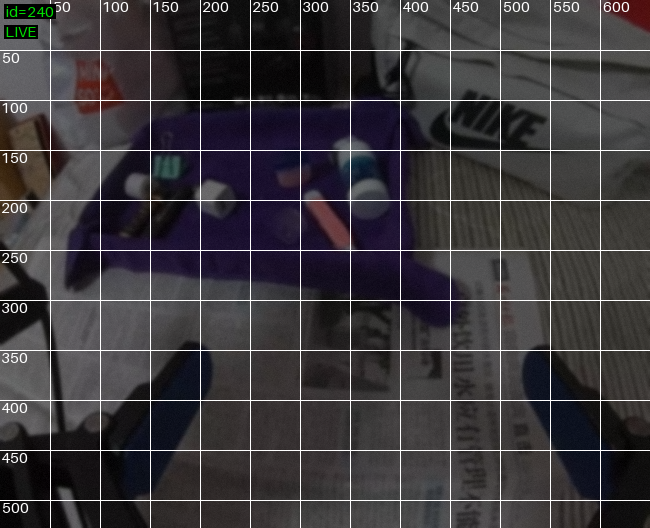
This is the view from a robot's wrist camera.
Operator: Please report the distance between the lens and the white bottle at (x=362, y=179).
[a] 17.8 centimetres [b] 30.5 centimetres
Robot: [b]
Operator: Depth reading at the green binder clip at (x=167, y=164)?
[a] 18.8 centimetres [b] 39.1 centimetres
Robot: [b]
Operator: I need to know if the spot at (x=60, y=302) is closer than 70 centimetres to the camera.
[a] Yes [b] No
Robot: [a]
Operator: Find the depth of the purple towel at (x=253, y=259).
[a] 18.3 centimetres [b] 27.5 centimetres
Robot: [b]
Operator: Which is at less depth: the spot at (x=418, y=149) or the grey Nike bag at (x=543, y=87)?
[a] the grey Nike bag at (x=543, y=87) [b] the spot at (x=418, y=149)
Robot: [a]
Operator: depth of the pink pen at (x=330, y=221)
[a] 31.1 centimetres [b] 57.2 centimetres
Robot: [a]
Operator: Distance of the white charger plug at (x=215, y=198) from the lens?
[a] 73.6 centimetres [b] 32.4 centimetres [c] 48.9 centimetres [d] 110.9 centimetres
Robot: [b]
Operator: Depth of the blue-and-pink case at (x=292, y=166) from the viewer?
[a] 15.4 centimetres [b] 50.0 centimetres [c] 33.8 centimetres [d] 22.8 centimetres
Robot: [c]
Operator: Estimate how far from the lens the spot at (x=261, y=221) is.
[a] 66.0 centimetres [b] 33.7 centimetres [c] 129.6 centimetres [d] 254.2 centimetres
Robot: [b]
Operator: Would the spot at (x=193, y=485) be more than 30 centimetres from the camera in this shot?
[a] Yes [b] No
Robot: [b]
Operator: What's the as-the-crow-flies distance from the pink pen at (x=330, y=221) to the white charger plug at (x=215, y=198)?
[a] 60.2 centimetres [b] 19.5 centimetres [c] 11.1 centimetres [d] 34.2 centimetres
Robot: [c]
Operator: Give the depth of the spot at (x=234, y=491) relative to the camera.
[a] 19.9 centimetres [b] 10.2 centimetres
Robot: [a]
